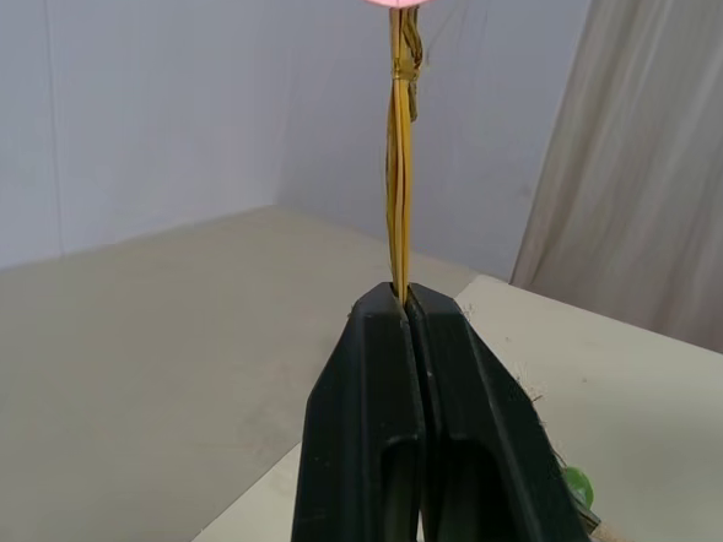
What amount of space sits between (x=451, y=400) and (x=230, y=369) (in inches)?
15.61

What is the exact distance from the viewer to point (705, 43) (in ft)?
3.669

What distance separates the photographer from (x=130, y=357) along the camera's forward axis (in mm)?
424

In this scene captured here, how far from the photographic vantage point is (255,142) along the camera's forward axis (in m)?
0.819

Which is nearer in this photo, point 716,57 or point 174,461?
point 174,461

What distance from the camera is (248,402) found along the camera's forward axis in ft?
1.293

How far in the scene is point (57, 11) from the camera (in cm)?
49.1

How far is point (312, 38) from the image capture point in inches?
33.46

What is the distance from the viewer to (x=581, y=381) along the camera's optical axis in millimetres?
505

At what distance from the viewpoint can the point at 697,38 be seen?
3.686ft

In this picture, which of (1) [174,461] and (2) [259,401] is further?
(2) [259,401]

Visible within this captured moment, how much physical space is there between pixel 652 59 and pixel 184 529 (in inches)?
54.90

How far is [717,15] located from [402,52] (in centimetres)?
139.9

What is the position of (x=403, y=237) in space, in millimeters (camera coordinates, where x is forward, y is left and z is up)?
(88, -8, 6)

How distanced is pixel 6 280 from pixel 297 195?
53.9cm

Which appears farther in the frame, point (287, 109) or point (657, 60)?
point (657, 60)

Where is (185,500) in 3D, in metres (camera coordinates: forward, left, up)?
(0.298, 0.110, -0.144)

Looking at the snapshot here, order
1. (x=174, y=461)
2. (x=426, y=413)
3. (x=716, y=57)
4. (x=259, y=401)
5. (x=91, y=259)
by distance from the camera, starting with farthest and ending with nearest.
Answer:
1. (x=716, y=57)
2. (x=91, y=259)
3. (x=259, y=401)
4. (x=174, y=461)
5. (x=426, y=413)

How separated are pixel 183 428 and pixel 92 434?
0.061m

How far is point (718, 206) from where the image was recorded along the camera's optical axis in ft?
3.980

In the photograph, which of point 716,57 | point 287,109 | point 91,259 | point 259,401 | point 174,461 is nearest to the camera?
point 174,461

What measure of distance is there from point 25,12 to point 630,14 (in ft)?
4.197

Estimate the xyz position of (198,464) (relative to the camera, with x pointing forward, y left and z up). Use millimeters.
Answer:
(327, 112, -133)
